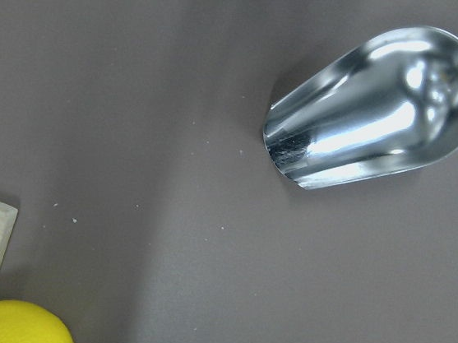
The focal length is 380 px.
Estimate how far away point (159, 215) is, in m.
0.30
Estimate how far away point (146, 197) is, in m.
0.30
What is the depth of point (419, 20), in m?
0.29
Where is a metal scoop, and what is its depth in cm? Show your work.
Pixel: (387, 110)
Edges: (356, 48), (386, 173)
Apparent size = √((386 − 356)² + (173 − 48)²) = 129 px
Real size ≈ 9.3 cm
Distance from the camera = focal length × real size / apparent size = 380 × 9.3 / 129 = 27.4 cm
